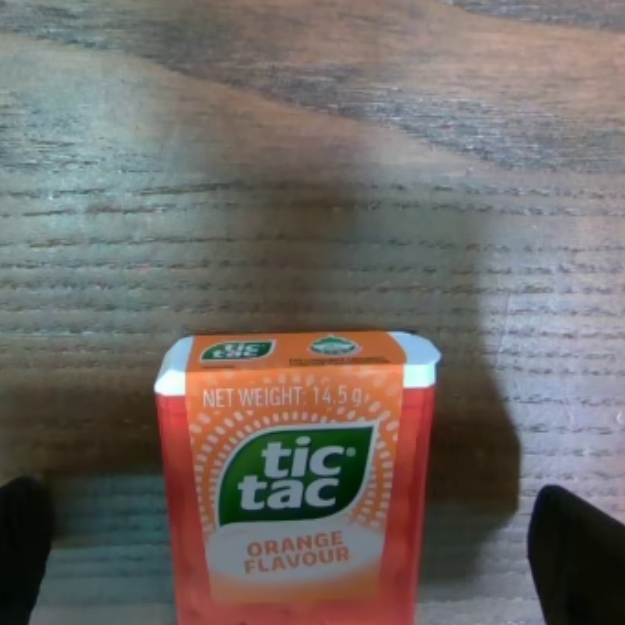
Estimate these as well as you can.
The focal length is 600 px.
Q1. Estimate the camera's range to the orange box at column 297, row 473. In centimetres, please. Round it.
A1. Close to 8 cm.

